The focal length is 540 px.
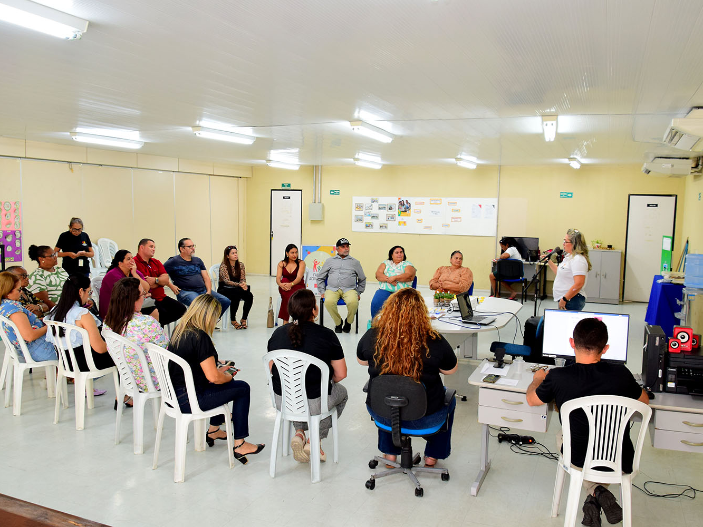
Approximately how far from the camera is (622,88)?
4280 millimetres

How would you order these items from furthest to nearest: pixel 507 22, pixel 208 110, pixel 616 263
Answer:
pixel 616 263 → pixel 208 110 → pixel 507 22

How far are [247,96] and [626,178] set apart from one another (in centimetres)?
874

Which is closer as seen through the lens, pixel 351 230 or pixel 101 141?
pixel 101 141

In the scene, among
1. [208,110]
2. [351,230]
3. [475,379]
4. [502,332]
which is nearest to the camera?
[475,379]

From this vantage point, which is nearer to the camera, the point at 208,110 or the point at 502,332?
the point at 208,110

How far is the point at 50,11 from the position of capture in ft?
9.30

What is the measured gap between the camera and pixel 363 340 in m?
3.45

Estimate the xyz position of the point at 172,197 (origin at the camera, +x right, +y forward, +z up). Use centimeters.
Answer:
(-394, 1197, 144)

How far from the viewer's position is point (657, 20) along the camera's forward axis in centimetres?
274

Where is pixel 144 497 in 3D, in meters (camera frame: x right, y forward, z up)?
(-1.27, 3.35, -1.44)

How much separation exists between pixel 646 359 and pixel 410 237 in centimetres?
943

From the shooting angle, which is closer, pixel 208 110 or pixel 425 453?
pixel 425 453

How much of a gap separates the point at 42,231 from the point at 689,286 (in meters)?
9.77

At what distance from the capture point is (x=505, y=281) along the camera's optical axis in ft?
35.9

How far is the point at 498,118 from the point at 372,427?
3529 millimetres

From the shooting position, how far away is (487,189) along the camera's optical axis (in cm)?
1194

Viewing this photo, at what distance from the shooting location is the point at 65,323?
435cm

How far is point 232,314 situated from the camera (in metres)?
8.20

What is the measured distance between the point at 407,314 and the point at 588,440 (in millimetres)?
1174

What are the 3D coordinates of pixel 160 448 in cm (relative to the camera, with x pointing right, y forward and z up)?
(-138, 393, -134)

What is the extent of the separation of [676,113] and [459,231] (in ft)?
23.4

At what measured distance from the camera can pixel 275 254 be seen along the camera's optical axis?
1403cm
